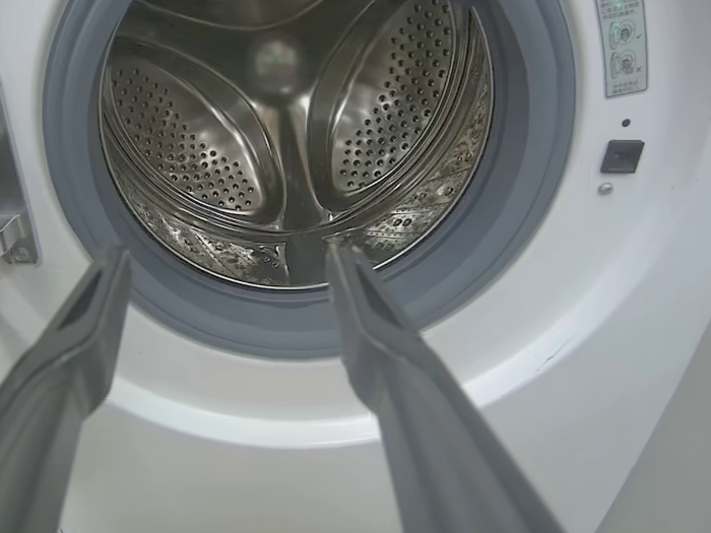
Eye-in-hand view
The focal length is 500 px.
> From where the camera stands, is the spot at pixel (270,234) or the spot at pixel (308,306) closer?
[A] the spot at pixel (308,306) [B] the spot at pixel (270,234)
A
> Which one is closer to the lens, the spot at pixel (280,484) or the spot at pixel (242,179), in this image?
[A] the spot at pixel (242,179) [B] the spot at pixel (280,484)
B
> Check: the spot at pixel (204,310) nearer than 200 mm to camera?
[A] Yes [B] No
B
> What is the true 3D distance from the spot at pixel (204,310) to the spot at pixel (270,234)?
[A] 395 mm [B] 647 mm
A
> I'm trying to tell which is farther from the camera, the spot at pixel (90,44) or the spot at pixel (260,238).
[A] the spot at pixel (260,238) [B] the spot at pixel (90,44)
A
> How far from the spot at pixel (242,179) is the spot at pixel (308,306)?
[A] 170 mm [B] 119 mm [C] 242 mm [D] 346 mm
D
